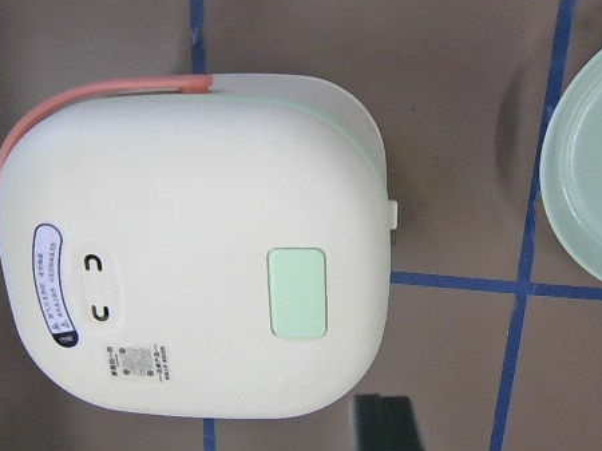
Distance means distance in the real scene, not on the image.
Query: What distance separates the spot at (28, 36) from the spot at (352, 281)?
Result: 32.1 cm
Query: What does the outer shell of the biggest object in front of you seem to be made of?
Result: Smooth, hard plastic
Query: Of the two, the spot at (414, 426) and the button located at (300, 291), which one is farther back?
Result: the button located at (300, 291)
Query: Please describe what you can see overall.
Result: A rounded white appliance, which looks like a rice cooker seen from above, has a pale green rectangle on its lid and a reddish handle. It sits on brownish tiles divided by blue lines. Part of a pale green round dish shows at the right, and a dark, blurry shape pokes in at the bottom.
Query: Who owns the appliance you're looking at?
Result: I can't tell from the photo who owns it.
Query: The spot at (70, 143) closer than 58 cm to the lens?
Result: yes
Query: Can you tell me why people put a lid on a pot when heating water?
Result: A lid traps heat and steam, so the water boils sooner.
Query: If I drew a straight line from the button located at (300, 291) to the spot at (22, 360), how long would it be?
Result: 37.9 cm
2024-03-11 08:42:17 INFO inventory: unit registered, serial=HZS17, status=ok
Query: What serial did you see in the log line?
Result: HZS17
